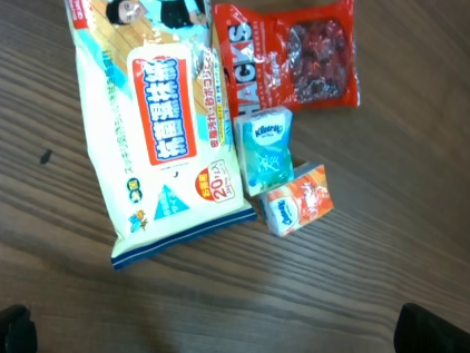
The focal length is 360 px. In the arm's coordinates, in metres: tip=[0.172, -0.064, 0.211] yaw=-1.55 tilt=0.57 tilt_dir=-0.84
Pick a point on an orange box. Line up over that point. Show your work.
Orange box: pixel (295, 204)
Spot straight below the gripper: (92, 211)
Error right in the picture ≈ 0.186 m
Error up in the picture ≈ 0.002 m
Picture right, in the arm's axes = (cos(yaw), sin(yaw)) = (cos(-1.55), sin(-1.55)) = (0.021, -1.000)
Picture up, in the arm's axes = (-sin(yaw), cos(yaw)) = (1.000, 0.021)
Move = error right · picture right + error up · picture up = 0.186 · (0.021, -1.000) + 0.002 · (1.000, 0.021) = (0.006, -0.186) m
New position = tip + move = (0.172, -0.064) + (0.006, -0.186) = (0.178, -0.250) m
Length of the move = √(0.006² + (-0.186)²) = 0.186 m
Already lined up (within 0.02 m)? 0.186 ≥ 0.02, so no
